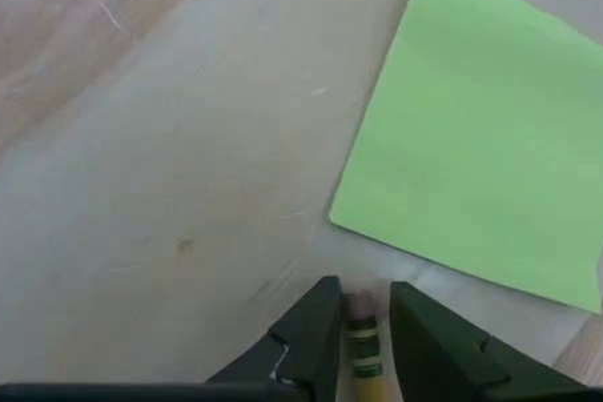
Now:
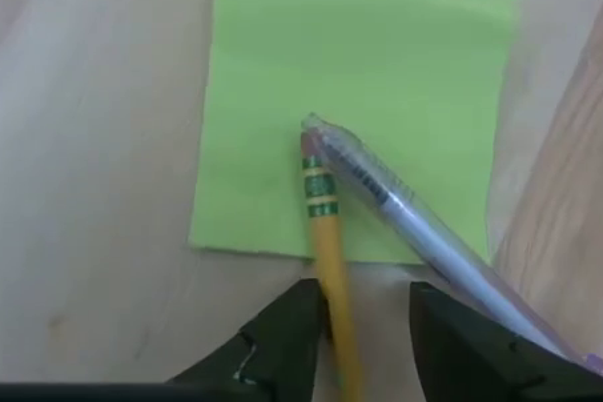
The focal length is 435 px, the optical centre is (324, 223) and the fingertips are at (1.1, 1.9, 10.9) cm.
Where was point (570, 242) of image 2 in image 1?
out of view
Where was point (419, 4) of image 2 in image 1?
[593, 59]
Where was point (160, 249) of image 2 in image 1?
[300, 213]
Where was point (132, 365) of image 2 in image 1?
[244, 306]
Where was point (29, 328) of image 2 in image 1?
[160, 243]
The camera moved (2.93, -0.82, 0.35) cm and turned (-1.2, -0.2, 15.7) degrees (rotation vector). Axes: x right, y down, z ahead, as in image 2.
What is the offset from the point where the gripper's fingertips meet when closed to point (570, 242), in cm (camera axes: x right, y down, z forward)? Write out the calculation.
In image 1: out of view, so can't triangulate
Depth by eye ≈ 10.2 cm
Right of the camera = (x - centre x) · depth / focal length = (570 - 324) · 10.2 / 435 = 5.8 cm
Down from the camera = (y - centre y) · depth / focal length = (242 - 223) · 10.2 / 435 = 0.4 cm
Offset = (right, down, depth) - fingertips = (5.8, 0.4, 10.2) - (1.1, 1.9, 10.9) = (4.7, -1.5, -0.7) cm
If I closed now, would that point be between the fingertips? maybe
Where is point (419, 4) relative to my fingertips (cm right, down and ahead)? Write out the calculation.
In image 1: (593, 59)
Lens distortion: small
With the camera's turn undone = (593, 59) rotated by (1.2, 0.2, -15.7) degrees = (541, -20)
Disparity in x = 541 - 419 = 122 px
Pixels from centre = 541 - 324 = 217 px
Depth = (focal length · move right - pixels from centre · move ahead) / disparity = (435 · 2.93 - 217 · 0.35) / 122 = (1274.55 - 75.95) / 122 = 1198.6 / 122 = 9.8 cm
Right of the camera = (x - centre x) · depth / focal length = (419 - 324) · 9.8 / 435 = 2.1 cm
Down from the camera = (y - centre y) · depth / focal length = (4 - 223) · 9.8 / 435 = -4.9 cm
Offset = (right, down, depth) - fingertips = (2.1, -4.9, 9.8) - (1.1, 1.9, 10.9) = (1.0, -6.8, -1.1) cm
If I closed now, would that point be between the fingertips? no
